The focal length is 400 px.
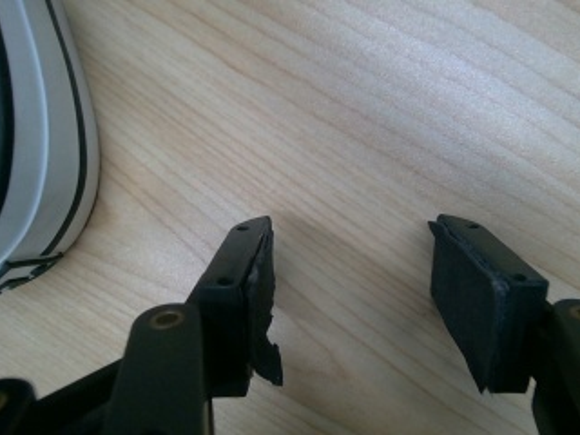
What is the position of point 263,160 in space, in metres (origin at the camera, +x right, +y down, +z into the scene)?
(-0.007, -0.016, 0.110)

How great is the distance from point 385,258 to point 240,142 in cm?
5.2

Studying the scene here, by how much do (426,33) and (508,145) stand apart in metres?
0.04

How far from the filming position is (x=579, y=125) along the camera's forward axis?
0.10 meters

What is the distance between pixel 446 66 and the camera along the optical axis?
0.10 m

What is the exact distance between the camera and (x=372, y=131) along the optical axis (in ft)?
0.35

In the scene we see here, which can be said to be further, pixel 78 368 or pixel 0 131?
pixel 78 368

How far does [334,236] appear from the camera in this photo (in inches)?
4.29

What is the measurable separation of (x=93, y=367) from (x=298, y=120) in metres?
0.09

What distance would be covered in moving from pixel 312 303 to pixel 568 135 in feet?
0.28

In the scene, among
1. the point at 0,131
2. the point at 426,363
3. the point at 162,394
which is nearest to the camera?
the point at 162,394

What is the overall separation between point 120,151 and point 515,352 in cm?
10.8

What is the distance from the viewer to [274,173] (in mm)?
110

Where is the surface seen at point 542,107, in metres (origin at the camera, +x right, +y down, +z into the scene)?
(0.069, -0.030, 0.102)

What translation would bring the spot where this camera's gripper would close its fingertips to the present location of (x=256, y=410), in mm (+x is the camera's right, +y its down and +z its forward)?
(-27, 48, 2)

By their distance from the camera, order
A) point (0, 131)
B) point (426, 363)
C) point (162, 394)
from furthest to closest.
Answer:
point (426, 363) → point (0, 131) → point (162, 394)

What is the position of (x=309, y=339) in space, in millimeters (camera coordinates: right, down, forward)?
(6, 34, 111)

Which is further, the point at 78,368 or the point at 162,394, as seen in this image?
the point at 78,368

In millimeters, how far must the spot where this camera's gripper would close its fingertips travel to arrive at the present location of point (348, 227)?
5

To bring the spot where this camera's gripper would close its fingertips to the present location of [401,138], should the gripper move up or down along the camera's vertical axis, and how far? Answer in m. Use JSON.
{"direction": "up", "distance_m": 0.028}

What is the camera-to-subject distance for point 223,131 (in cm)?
11.1

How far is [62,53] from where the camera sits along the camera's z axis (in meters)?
0.10

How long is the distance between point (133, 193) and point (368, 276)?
0.230ft

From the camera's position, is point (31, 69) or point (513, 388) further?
point (31, 69)

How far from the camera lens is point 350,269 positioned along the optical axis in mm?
109

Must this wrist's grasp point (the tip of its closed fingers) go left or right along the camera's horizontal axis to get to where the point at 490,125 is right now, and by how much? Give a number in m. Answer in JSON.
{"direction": "right", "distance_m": 0.037}

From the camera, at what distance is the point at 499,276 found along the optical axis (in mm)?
64
